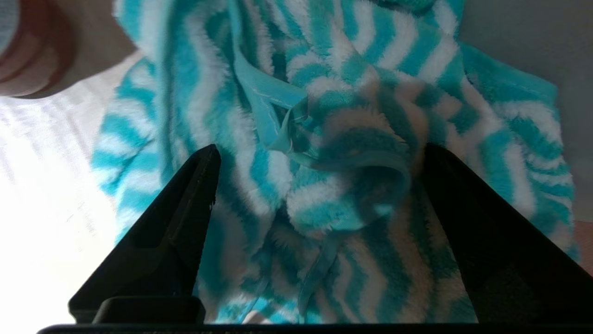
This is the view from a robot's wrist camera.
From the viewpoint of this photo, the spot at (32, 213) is 17.9 cm away.
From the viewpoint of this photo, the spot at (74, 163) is 18.0 cm away.
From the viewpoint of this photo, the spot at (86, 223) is 18.0 cm away.
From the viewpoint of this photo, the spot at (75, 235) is 17.9 cm away.
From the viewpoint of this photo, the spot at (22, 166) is 17.9 cm away.
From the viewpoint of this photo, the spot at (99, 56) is 18.1 cm away.
